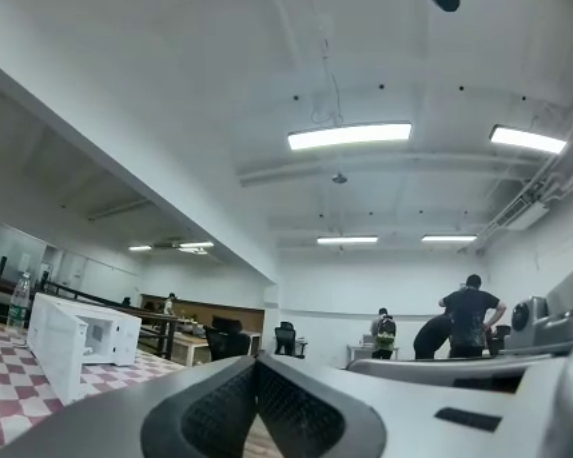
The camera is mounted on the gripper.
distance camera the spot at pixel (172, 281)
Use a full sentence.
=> The distance from the camera to the spot at pixel (172, 281) is 543.4cm.
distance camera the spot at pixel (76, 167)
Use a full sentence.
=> The distance from the camera to the spot at pixel (76, 167) is 260.9cm.
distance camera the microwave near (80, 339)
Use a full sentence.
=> The distance from the camera to the microwave near (80, 339) is 28.7cm.
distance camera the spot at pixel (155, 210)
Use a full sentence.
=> The distance from the camera to the spot at pixel (155, 210) is 413.6cm.
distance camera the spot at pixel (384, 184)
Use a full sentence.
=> The distance from the camera to the spot at pixel (384, 184) is 355.0cm.
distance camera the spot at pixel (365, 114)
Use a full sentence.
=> The distance from the camera to the spot at pixel (365, 114) is 248.8cm.
